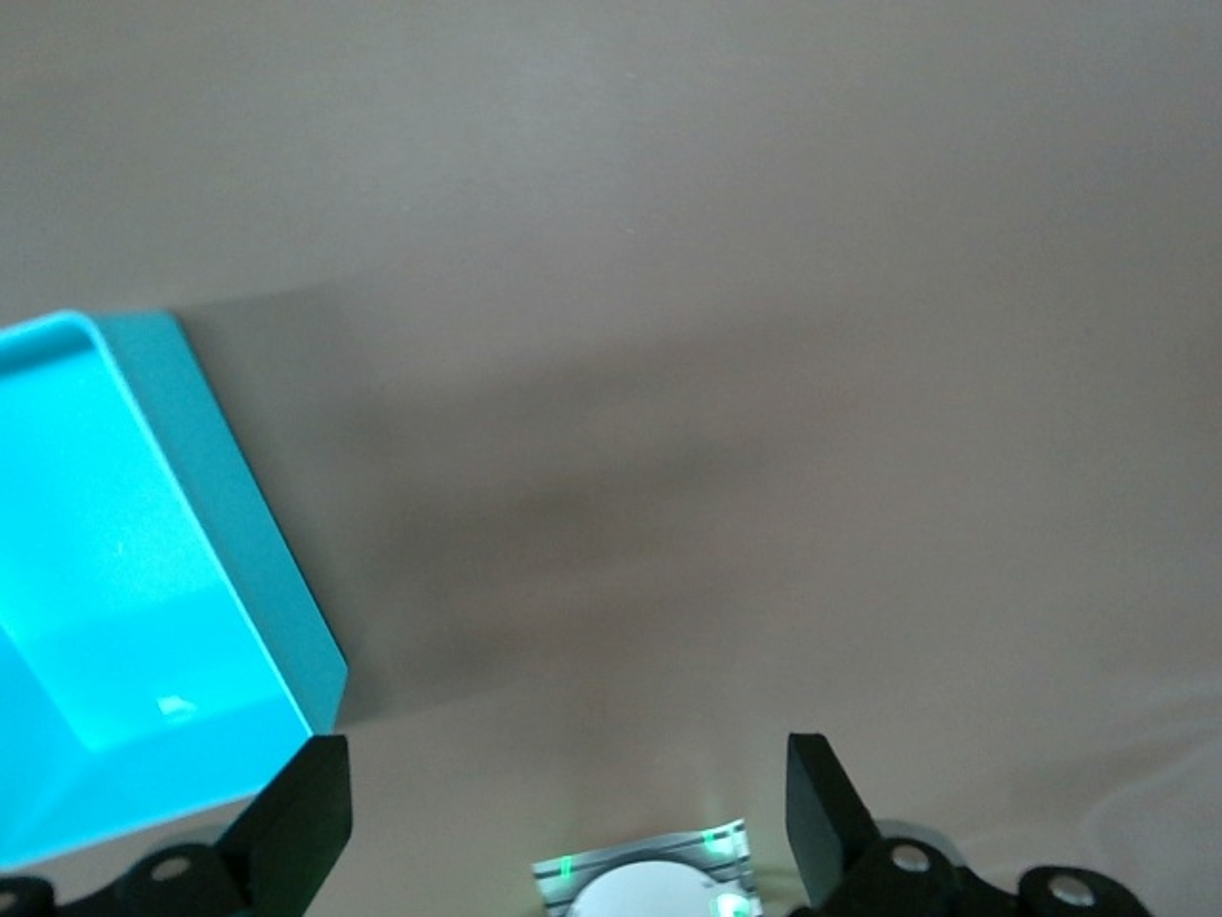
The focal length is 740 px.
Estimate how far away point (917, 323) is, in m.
0.527
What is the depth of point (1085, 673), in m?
0.649
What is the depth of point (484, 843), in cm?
66.3
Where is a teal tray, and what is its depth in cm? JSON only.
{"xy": [172, 663], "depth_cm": 57.1}
